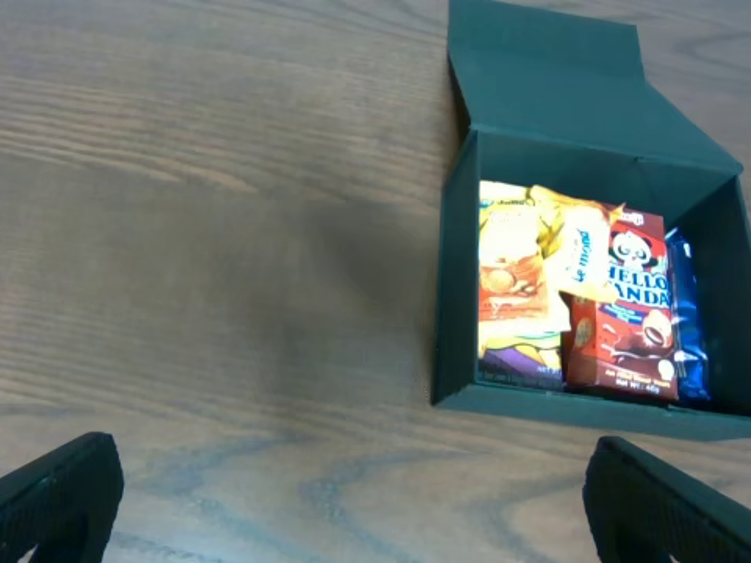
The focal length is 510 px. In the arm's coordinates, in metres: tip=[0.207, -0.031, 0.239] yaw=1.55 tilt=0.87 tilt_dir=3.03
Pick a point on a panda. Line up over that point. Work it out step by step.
Panda: at (629, 244)
Going straight down, the gripper lands at: (302, 491)
Offset right in the picture ≈ 0.226 m
Offset up in the picture ≈ 0.167 m
Picture right, in the arm's axes = (cos(yaw), sin(yaw)) = (cos(1.55), sin(1.55)) = (0.021, 1.000)
Picture up, in the arm's axes = (-sin(yaw), cos(yaw)) = (-1.000, 0.021)
Move = offset right · picture right + offset up · picture up = 0.226 · (0.021, 1.000) + 0.167 · (-1.000, 0.021) = (-0.162, 0.230) m
Goal = tip + move = (0.207, -0.031) + (-0.162, 0.230) = (0.045, 0.199) m
Distance to move = √((-0.162)² + 0.230²) = 0.281 m
Already lined up (within 0.02 m)? 0.281 ≥ 0.02, so no
